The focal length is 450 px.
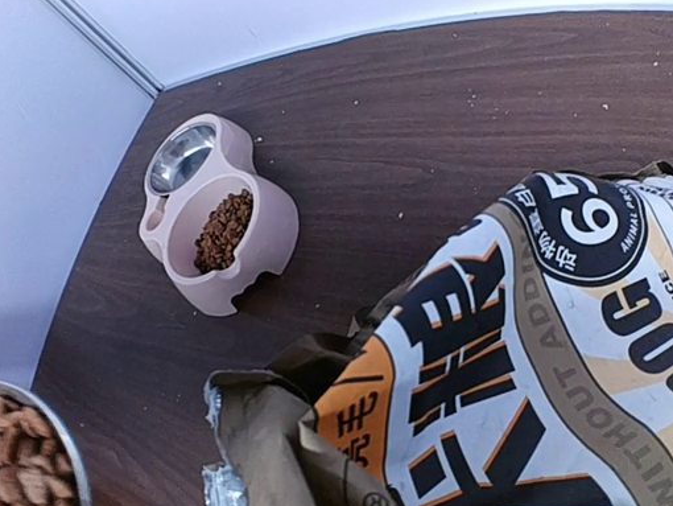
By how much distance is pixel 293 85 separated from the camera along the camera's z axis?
1.945ft

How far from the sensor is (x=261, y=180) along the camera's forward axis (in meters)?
0.460

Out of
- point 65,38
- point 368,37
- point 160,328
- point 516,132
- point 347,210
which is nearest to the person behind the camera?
point 516,132

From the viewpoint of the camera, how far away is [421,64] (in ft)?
1.613

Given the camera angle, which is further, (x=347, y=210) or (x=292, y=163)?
(x=292, y=163)

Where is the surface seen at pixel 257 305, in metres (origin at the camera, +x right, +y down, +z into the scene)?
(-0.079, 0.053, 0.443)

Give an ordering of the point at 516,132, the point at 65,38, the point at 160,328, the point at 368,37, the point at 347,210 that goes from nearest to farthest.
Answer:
the point at 516,132 → the point at 347,210 → the point at 160,328 → the point at 368,37 → the point at 65,38

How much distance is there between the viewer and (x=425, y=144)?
0.433 m

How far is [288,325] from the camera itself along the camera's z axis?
41.5cm

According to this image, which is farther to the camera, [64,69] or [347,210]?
[64,69]

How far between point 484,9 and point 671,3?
9.37 inches

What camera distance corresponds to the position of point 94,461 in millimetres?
467

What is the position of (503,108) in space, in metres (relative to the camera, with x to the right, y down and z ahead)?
(0.164, -0.144, 0.408)

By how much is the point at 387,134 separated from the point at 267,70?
0.951 feet

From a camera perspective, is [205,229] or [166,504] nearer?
[166,504]

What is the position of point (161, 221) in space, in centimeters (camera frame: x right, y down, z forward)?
(-21.7, -4.0, 52.8)

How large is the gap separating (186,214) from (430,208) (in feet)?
0.915

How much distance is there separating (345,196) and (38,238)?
584 millimetres

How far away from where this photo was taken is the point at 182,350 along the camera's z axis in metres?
0.469

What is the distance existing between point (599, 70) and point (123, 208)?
694 mm

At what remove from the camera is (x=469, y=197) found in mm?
383

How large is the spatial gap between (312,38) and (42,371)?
683 millimetres

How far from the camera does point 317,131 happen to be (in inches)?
20.51
